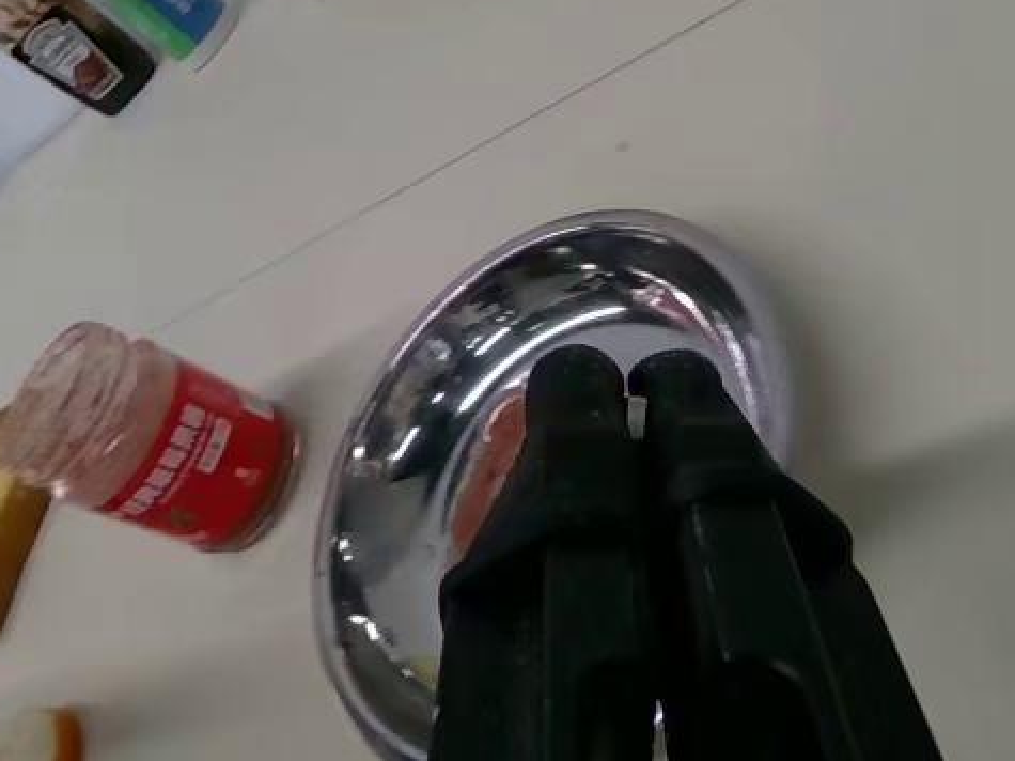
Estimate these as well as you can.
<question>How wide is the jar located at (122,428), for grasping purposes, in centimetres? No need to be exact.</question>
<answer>6 cm</answer>
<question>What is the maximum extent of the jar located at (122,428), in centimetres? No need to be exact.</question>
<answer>9 cm</answer>
